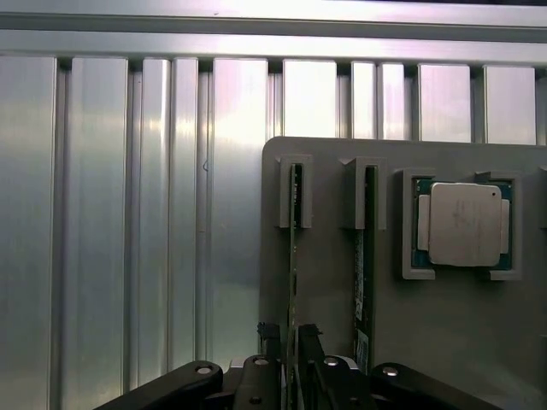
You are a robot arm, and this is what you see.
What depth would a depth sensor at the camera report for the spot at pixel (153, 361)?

18.4cm

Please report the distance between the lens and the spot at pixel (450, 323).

18.4cm

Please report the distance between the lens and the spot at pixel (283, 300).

18.2cm

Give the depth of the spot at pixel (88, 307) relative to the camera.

18.3cm

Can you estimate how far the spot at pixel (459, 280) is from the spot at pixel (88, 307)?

20.5cm

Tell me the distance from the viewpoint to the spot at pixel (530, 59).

20.0cm

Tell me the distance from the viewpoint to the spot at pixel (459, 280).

18.5cm

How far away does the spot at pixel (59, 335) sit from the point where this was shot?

18.3cm

